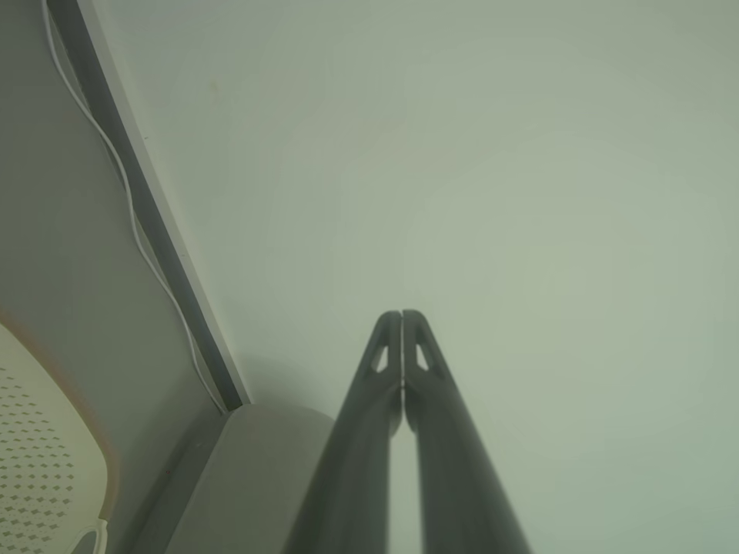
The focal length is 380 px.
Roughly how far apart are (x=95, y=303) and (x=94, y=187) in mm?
191

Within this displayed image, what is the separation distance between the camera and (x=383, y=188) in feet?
2.173

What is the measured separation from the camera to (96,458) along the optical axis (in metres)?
0.436

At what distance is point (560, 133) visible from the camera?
0.577 meters

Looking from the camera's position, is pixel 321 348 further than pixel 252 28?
Yes

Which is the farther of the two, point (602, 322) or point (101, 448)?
point (602, 322)

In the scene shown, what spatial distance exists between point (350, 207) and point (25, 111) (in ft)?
1.559

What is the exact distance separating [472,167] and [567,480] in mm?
914

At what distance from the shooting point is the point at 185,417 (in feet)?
2.705

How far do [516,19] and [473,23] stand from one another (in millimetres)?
59

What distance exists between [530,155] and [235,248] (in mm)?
566

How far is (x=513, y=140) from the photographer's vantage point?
0.593 metres

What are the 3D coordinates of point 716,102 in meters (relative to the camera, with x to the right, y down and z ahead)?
(0.535, -0.273, 0.521)

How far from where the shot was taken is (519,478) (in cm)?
99.7

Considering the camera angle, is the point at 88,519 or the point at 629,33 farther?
the point at 629,33

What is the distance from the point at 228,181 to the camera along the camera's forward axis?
69.8 cm

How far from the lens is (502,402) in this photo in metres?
0.867

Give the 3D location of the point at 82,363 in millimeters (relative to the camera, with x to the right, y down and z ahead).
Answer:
(-438, 133, 602)

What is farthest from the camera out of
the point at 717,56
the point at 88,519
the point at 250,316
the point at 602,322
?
the point at 250,316

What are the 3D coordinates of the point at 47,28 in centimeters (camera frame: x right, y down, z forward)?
(-47.2, -36.6, 57.9)

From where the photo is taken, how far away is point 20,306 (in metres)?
0.518

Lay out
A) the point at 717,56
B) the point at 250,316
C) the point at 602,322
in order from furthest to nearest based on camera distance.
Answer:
the point at 250,316, the point at 602,322, the point at 717,56

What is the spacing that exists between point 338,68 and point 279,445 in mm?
658
